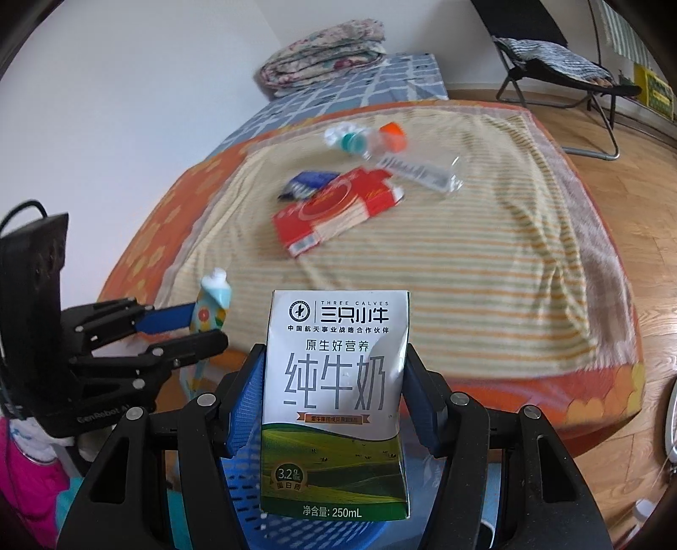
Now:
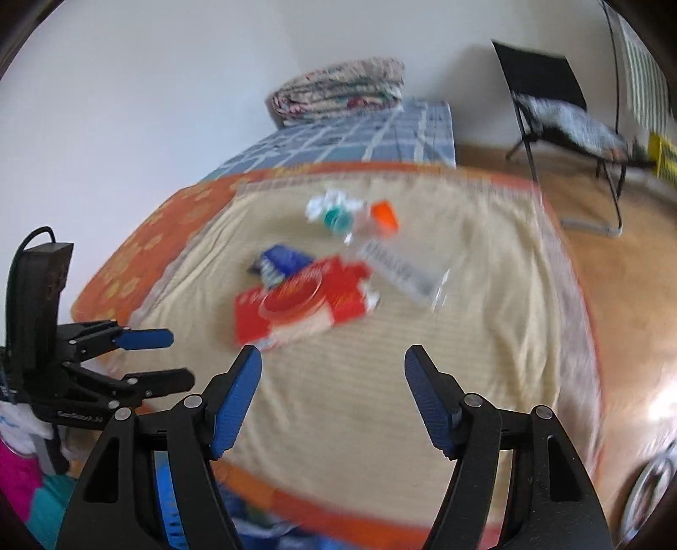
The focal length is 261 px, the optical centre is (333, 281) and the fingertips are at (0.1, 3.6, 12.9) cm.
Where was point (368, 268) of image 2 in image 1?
[389, 172]
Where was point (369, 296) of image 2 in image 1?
[395, 188]
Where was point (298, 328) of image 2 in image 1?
[339, 220]
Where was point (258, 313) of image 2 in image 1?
[299, 218]
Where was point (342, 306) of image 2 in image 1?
[374, 197]
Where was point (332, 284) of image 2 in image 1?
[361, 185]
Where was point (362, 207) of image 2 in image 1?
[373, 132]
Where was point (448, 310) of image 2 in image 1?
[464, 196]
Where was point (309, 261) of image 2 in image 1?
[336, 175]
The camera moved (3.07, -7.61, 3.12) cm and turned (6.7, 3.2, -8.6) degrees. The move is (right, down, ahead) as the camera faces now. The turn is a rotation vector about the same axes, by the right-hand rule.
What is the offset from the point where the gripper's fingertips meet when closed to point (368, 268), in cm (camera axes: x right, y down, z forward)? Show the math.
Same point in image 1: (389, 172)
Lens distortion: too large to triangulate
Depth by eye ≈ 28.1 cm
Right of the camera = (x - centre x) * depth / focal length = (368 - 333) * 28.1 / 261 = 3.8 cm
Down from the camera = (y - centre y) * depth / focal length = (268 - 281) * 28.1 / 261 = -1.4 cm
From the fingertips = (right, down, depth) - fingertips = (3.8, -1.4, 28.1) - (0.1, 3.6, 12.9) = (3.7, -5.0, 15.2) cm
Would the fingertips close on that exact spot? no
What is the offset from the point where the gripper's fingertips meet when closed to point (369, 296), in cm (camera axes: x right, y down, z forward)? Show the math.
Same point in image 1: (395, 188)
Lens distortion: too large to triangulate
Depth by eye ≈ 26.3 cm
Right of the camera = (x - centre x) * depth / focal length = (369 - 333) * 26.3 / 261 = 3.6 cm
Down from the camera = (y - centre y) * depth / focal length = (296 - 281) * 26.3 / 261 = 1.5 cm
From the fingertips = (right, down, depth) - fingertips = (3.6, 1.5, 26.3) - (0.1, 3.6, 12.9) = (3.5, -2.1, 13.4) cm
Would the fingertips close on that exact spot? no
